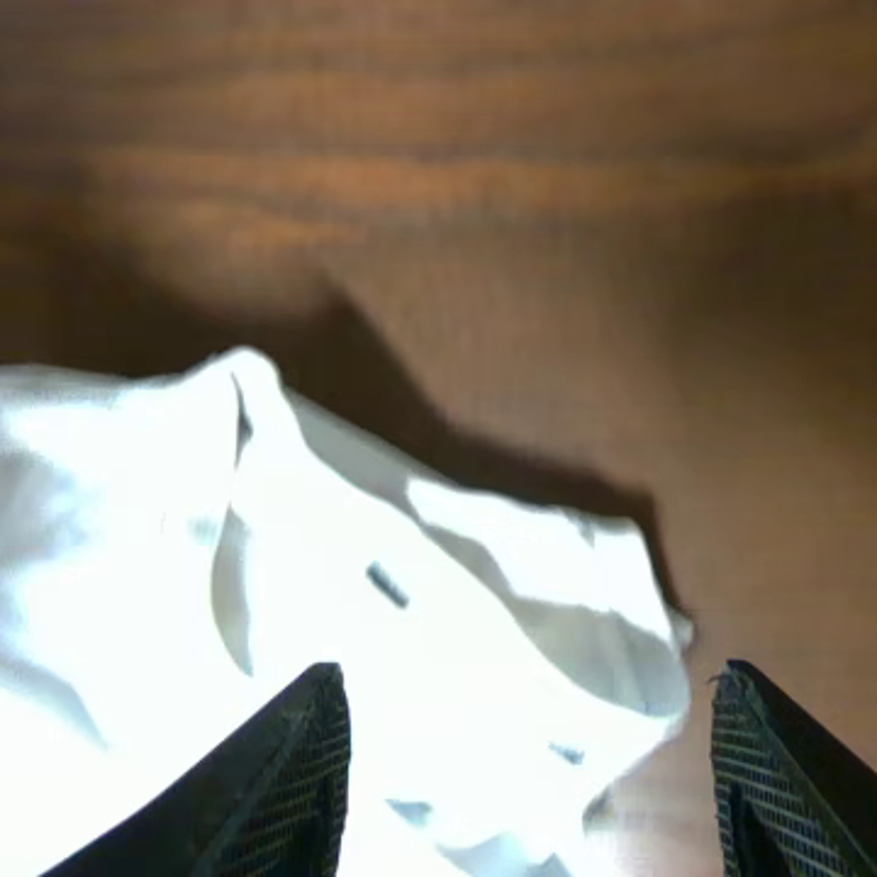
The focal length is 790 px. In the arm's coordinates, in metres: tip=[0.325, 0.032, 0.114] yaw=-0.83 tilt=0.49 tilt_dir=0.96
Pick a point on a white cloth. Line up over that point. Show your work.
White cloth: at (490, 671)
Where the gripper would land: (578, 590)
Offset right in the image ≈ -0.020 m
Offset up in the image ≈ -0.018 m
Image right, in the arm's axes = (cos(yaw), sin(yaw)) = (cos(-0.83), sin(-0.83)) = (0.675, -0.738)
Image up, in the arm's axes = (-sin(yaw), cos(yaw)) = (0.738, 0.675)
Move = offset right × image right + offset up × image up = -0.020 × (0.675, -0.738) + (-0.018) × (0.738, 0.675) = (-0.027, 0.003) m
New position = tip + move = (0.325, 0.032) + (-0.027, 0.003) = (0.298, 0.035) m
Length of the move = √((-0.027)² + 0.003²) = 0.027 m
Already lined up (within 0.02 m)? 0.027 ≥ 0.02, so no
